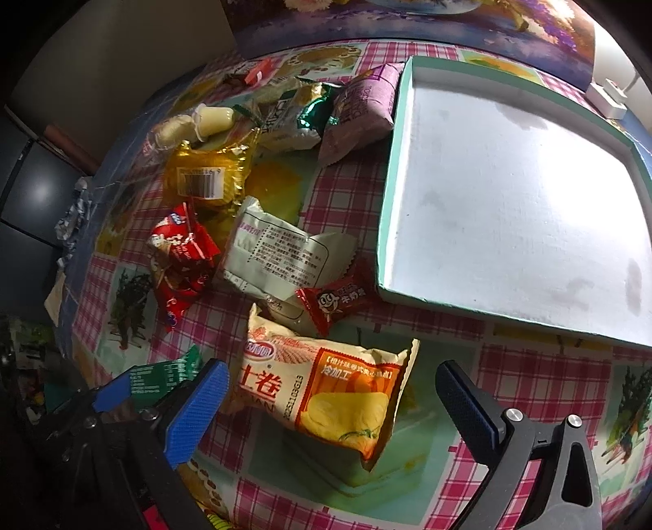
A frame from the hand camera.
> Calculate the distance from the white packet at pixel (277, 253) to the yellow packet at pixel (204, 175). No need to be exact. Spell it out.
Nine centimetres
> Calculate the distance from the small red candy at pixel (338, 300) to the pink packet at pixel (363, 110). No need to be exact. Spell it out.
Twelve centimetres
> Calculate the distance from the spot at (520, 395) to the spot at (386, 390). No need to be exact. Spell it out.
Nine centimetres
